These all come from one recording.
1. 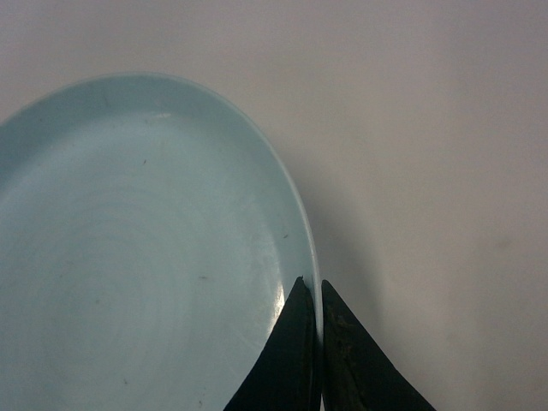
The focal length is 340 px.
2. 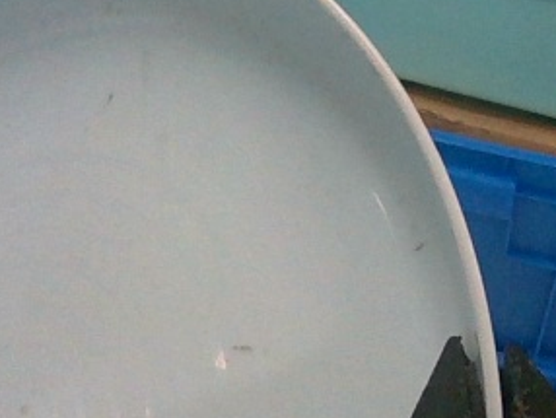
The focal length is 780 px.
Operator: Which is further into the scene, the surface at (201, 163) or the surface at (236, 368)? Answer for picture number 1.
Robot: The surface at (201, 163)
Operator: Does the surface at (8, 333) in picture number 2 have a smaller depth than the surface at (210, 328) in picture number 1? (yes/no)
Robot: No
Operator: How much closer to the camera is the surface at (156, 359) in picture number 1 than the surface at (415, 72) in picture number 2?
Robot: 0.480 meters
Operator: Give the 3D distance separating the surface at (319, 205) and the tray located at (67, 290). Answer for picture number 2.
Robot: About 0.052 meters
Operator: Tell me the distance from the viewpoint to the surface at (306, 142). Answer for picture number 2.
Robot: About 0.123 meters
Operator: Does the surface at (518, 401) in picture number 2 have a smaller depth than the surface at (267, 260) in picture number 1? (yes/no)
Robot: Yes
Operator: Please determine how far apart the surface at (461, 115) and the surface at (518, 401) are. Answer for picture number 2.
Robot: About 0.510 meters
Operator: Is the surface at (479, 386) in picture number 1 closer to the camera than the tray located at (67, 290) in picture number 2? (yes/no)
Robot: Yes
